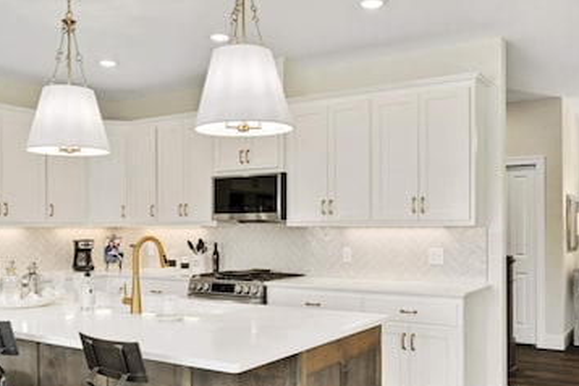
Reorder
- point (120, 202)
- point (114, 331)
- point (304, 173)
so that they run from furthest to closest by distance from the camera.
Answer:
1. point (120, 202)
2. point (304, 173)
3. point (114, 331)

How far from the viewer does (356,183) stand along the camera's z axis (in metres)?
4.86

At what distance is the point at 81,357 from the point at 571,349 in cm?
556

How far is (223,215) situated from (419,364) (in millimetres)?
2230

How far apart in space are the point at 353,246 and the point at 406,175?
3.04 feet

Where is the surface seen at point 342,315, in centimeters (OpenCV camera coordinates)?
(26, 60, 303)

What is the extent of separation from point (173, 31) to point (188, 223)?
1949 millimetres

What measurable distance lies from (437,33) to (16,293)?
3271 millimetres

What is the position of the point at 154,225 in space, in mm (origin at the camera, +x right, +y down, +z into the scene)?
(-1306, 318, 6079)

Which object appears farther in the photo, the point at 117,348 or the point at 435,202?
the point at 435,202

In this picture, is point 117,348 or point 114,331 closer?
point 117,348

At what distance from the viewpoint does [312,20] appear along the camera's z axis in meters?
4.31

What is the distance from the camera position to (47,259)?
619cm

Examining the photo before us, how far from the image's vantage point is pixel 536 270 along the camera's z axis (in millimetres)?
6831

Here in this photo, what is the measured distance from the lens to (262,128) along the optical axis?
9.42 ft

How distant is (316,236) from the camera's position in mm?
5504

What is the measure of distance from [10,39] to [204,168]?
6.19 feet

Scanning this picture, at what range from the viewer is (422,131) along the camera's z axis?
459 centimetres

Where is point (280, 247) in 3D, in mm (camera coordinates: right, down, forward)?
(-80, 505, 5695)

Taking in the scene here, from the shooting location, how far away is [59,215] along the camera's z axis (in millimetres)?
6018

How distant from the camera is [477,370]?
174 inches

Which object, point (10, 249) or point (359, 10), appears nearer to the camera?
point (359, 10)

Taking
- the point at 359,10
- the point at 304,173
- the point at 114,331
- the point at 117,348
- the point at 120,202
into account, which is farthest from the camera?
the point at 120,202
